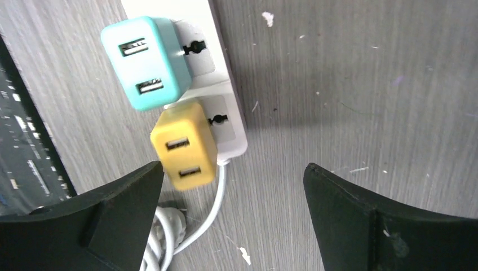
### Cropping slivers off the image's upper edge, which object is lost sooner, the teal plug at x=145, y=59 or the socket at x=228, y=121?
the teal plug

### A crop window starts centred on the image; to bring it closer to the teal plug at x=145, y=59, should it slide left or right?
left

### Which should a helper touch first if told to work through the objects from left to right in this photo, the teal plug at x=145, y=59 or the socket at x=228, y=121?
the teal plug

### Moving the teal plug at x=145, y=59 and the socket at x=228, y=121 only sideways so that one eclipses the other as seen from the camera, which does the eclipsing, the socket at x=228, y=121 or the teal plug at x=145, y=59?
the teal plug

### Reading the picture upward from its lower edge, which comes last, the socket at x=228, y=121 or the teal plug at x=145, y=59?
the teal plug

